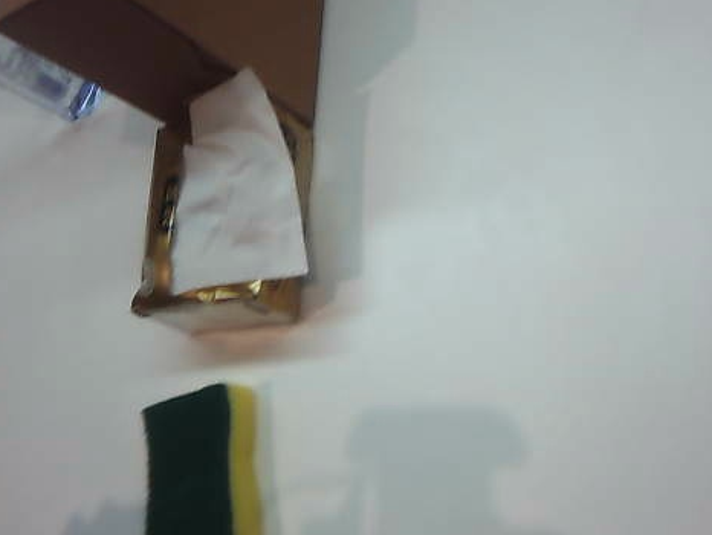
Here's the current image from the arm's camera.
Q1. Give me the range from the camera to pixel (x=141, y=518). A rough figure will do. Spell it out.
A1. forty-seven centimetres

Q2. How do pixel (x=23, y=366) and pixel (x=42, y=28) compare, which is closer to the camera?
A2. pixel (x=42, y=28)

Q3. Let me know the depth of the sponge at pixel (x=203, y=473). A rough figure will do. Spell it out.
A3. forty-one centimetres

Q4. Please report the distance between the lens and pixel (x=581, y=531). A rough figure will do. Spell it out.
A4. thirty-one centimetres

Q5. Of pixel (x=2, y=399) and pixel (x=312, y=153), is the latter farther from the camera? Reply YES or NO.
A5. NO

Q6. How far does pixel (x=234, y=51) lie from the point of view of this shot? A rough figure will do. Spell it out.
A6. forty-three centimetres

